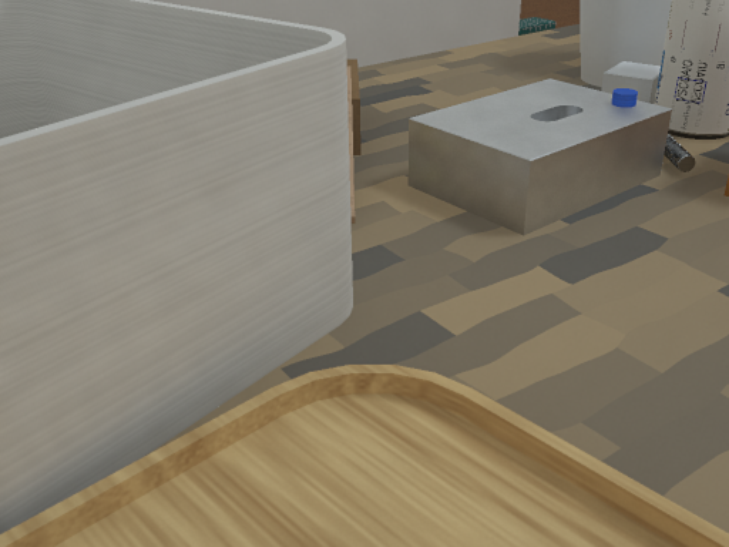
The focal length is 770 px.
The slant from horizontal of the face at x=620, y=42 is 83°.
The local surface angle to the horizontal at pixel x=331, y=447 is 0°.
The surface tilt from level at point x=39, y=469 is 90°.
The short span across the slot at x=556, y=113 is 0.016 m.
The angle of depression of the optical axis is 29°.
